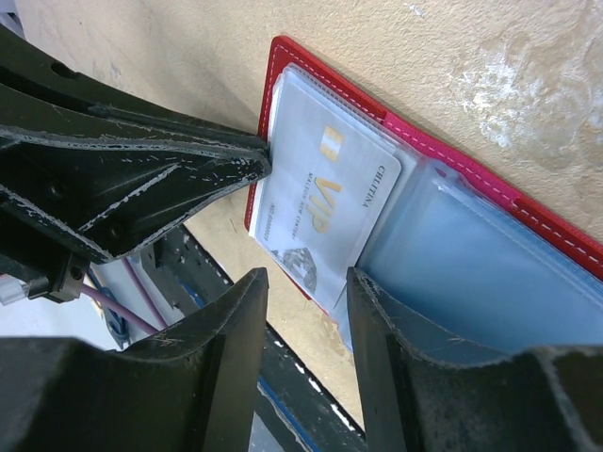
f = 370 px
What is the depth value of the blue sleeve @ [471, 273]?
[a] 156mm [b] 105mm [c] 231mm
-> b
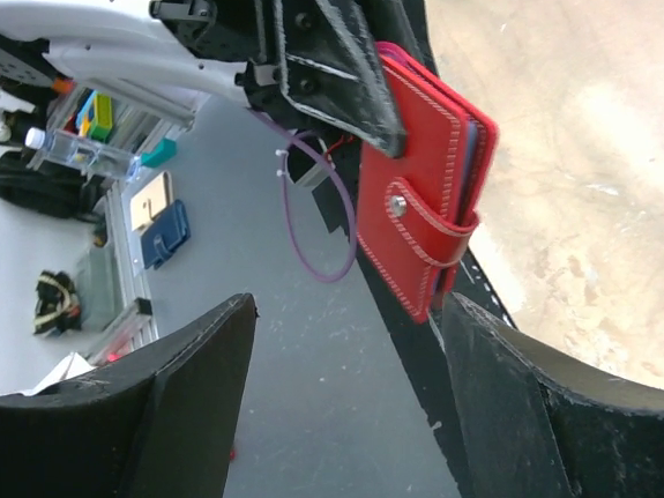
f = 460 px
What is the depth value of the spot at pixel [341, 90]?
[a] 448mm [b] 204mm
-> b
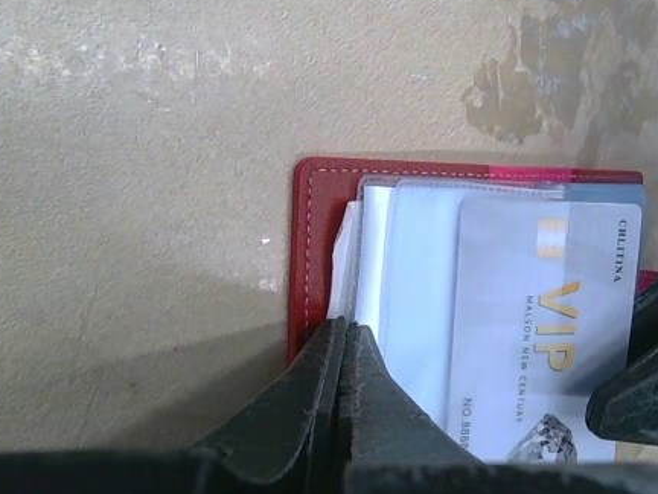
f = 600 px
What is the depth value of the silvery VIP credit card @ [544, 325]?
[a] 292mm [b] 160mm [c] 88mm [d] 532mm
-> b
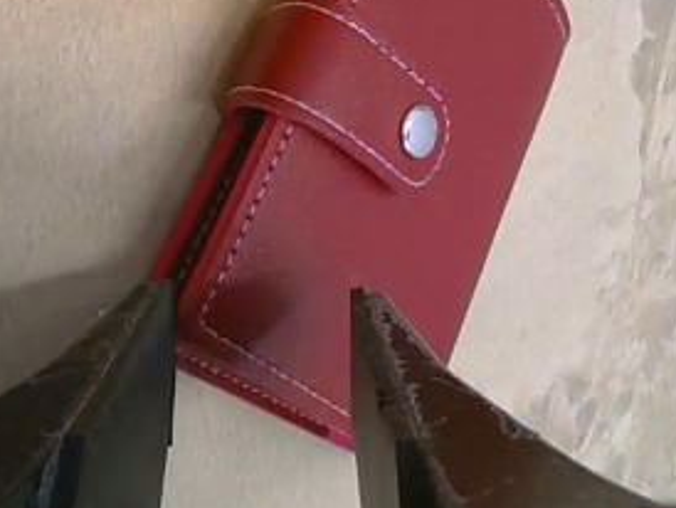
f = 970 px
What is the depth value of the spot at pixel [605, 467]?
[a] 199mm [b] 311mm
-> b
